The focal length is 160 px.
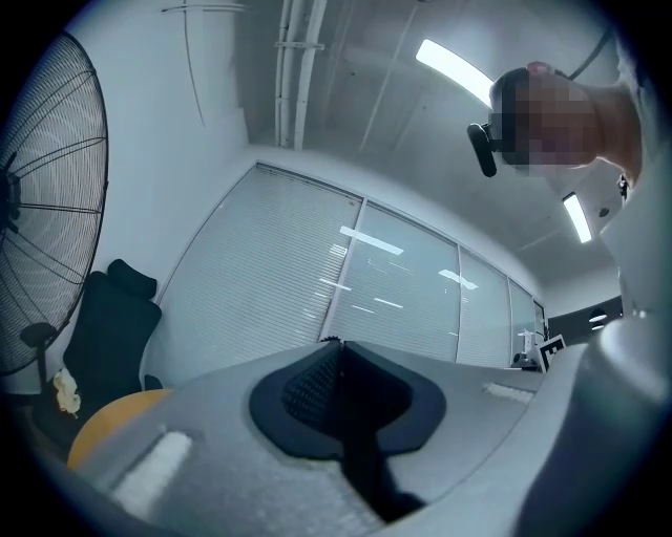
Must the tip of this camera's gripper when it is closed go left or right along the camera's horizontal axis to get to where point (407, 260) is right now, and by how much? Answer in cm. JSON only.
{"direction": "right", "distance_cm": 55.9}

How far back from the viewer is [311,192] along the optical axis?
1252 millimetres

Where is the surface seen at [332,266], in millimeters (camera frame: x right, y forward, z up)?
(-32, 1055, -5)

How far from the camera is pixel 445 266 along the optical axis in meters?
1.285

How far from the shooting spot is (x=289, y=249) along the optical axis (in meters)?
1.035

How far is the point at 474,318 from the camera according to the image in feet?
3.833

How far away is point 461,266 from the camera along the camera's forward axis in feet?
4.386

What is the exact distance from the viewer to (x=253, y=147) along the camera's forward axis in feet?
4.275

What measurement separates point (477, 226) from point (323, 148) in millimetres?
2155

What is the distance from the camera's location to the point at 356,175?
1431 mm

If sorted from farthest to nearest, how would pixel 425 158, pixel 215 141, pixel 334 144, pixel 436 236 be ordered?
pixel 425 158
pixel 334 144
pixel 436 236
pixel 215 141

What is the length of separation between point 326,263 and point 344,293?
232 millimetres

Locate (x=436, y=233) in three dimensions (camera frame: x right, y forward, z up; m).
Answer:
(0.967, 1.387, 0.321)

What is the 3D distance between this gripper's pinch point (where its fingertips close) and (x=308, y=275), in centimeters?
91.1

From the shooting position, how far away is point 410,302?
1.083m

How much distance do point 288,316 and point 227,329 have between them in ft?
1.217

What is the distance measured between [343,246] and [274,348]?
2.614 feet

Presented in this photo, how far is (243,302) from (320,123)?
2.090 m

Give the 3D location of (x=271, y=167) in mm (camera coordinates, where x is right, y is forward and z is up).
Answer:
(-598, 1250, 905)

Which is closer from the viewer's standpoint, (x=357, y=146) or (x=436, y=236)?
(x=436, y=236)

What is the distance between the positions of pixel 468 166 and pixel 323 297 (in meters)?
2.407

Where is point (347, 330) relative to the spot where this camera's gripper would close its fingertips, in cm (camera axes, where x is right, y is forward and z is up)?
(5.3, 81.6, -34.3)

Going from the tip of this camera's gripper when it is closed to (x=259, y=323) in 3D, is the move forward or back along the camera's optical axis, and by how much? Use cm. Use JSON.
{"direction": "forward", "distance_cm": 72.3}

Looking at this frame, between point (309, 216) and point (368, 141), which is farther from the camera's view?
point (368, 141)

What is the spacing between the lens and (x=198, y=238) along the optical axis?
0.905m

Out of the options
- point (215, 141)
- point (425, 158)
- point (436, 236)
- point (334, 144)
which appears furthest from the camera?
point (425, 158)

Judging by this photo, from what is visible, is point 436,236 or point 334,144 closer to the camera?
point 436,236
